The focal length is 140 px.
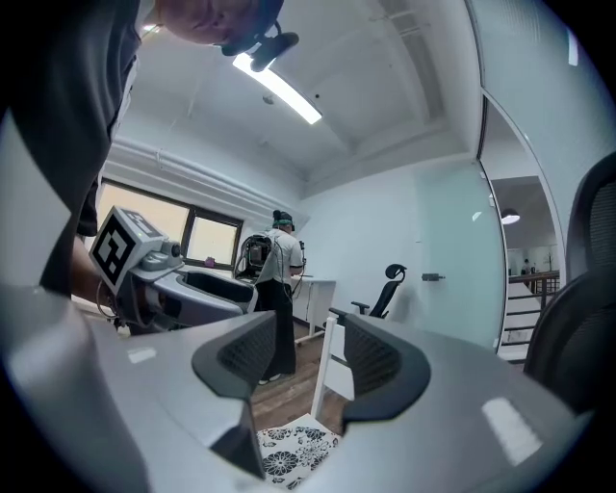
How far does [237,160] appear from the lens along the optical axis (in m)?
2.149

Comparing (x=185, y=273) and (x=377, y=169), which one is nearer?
(x=185, y=273)

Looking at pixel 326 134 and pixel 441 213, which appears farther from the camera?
pixel 326 134

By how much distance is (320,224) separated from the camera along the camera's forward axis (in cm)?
257.8

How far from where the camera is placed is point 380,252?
1.753 meters

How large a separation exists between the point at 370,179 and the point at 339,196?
0.592 metres

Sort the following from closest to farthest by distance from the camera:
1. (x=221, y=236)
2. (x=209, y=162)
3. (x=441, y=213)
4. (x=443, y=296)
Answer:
(x=443, y=296)
(x=441, y=213)
(x=209, y=162)
(x=221, y=236)

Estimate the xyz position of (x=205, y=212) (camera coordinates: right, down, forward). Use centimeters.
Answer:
(-179.3, -55.2, 211.1)

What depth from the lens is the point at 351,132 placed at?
2176 millimetres

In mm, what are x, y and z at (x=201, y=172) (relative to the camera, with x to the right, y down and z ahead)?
(-1409, -926, 1490)

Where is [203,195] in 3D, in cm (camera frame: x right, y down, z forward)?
(-166.5, -75.7, 188.0)

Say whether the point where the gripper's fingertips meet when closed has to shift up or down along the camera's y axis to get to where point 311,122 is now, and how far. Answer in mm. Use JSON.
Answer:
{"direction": "up", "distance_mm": 1623}

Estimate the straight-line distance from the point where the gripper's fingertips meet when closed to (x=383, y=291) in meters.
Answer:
1.235

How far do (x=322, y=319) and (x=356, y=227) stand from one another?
1487 millimetres

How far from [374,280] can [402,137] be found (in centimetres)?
225.4

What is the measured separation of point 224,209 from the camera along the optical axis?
7.280ft

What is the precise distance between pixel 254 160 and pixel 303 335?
3129 mm

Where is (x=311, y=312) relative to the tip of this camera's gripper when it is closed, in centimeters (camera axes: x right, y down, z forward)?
(0.6, 92.0, 187.1)

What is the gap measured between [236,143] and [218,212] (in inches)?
49.88

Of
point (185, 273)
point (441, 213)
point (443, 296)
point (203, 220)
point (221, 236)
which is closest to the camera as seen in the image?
point (185, 273)

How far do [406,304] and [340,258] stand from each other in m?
1.098

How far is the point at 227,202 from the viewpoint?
211.4 cm

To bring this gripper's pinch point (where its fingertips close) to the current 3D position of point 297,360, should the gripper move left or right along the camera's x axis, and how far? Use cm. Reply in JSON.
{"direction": "left", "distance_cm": 14.1}

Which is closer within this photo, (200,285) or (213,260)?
(200,285)

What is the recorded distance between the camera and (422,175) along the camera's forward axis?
1.492 meters

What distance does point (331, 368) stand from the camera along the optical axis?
1.288 ft

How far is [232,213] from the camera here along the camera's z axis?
233.0 centimetres
